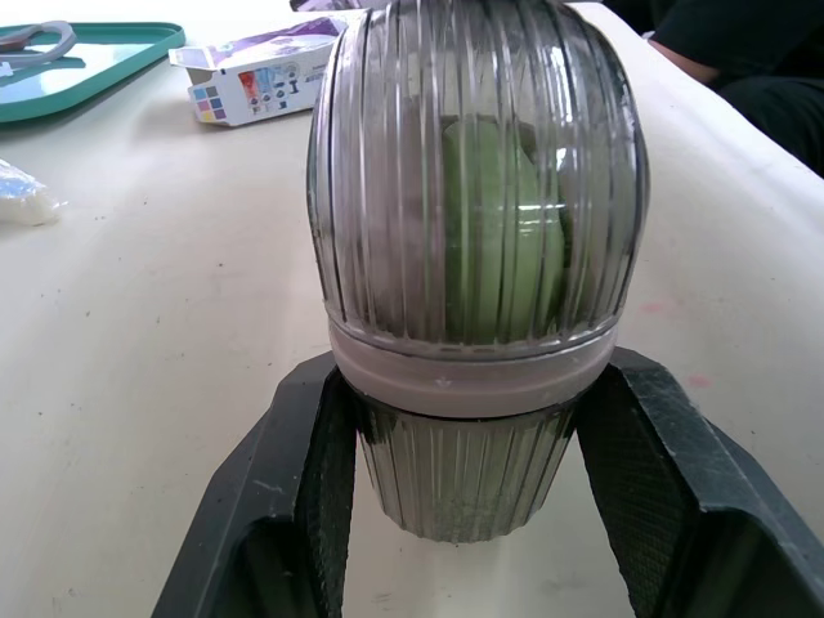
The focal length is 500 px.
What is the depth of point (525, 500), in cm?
9.3
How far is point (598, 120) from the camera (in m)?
0.063
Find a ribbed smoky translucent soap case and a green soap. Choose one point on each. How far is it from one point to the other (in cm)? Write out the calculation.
Ribbed smoky translucent soap case: pixel (444, 234), depth ≈ 5.8 cm
Green soap: pixel (498, 247), depth ≈ 5.8 cm
Gap in the image plane ≈ 0.6 cm
Depth gap = 5.8 − 5.8 = 0.0 cm
Straight-line distance = √(gap in the image plane² + depth gap²) = √(0.6² + 0.0²) = 0.6 cm
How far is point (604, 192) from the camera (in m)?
0.062
